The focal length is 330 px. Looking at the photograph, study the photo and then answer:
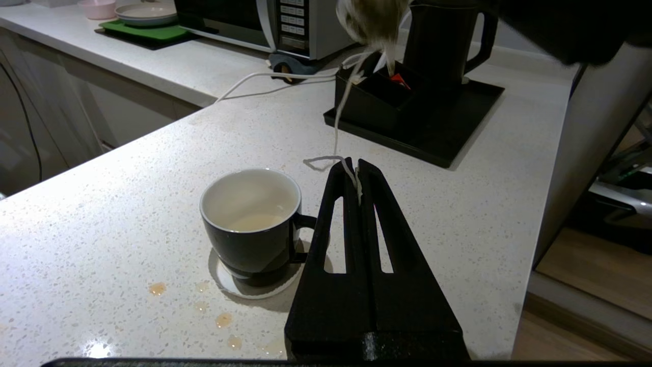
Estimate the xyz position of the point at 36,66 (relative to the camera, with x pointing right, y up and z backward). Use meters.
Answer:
(-1.082, 0.459, -1.216)

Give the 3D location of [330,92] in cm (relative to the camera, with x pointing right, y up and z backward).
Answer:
(0.7, 21.0, -71.4)

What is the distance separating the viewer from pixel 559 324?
1.146 metres

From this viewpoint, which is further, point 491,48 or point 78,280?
point 491,48

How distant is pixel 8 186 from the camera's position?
4.503ft

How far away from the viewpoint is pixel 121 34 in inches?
37.87

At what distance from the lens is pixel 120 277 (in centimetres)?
34.5

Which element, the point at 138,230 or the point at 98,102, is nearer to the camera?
the point at 138,230

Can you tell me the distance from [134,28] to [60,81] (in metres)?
0.444

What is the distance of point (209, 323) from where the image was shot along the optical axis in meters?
0.311

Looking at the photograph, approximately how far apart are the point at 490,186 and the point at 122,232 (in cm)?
49.5

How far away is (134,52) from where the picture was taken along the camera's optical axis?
0.884 meters

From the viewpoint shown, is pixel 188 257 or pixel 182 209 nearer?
pixel 188 257

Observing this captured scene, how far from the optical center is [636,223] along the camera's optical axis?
1.422 metres

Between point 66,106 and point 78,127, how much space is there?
0.089 metres

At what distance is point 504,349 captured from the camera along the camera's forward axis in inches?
11.91

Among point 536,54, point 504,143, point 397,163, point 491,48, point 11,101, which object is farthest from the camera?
point 11,101

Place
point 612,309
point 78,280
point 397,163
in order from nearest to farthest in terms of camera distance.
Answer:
1. point 78,280
2. point 397,163
3. point 612,309

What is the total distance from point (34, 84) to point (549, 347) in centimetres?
215.7

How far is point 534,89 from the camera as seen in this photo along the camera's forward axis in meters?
0.756

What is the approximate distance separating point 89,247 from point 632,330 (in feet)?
4.750

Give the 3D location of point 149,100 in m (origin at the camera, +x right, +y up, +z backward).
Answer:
(-0.482, 0.239, -0.887)

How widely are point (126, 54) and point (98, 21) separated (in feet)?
1.268
